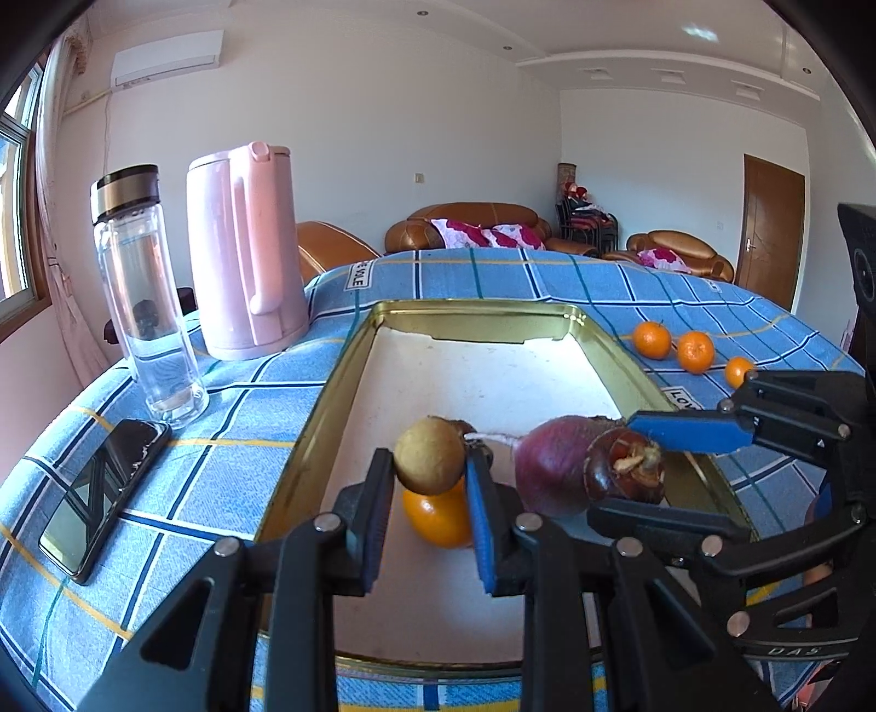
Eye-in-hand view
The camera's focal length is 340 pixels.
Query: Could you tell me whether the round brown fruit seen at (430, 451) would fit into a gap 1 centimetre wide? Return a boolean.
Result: False
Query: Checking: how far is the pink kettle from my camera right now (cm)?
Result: 24.1 centimetres.
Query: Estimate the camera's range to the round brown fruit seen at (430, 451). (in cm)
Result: 10.8 centimetres.
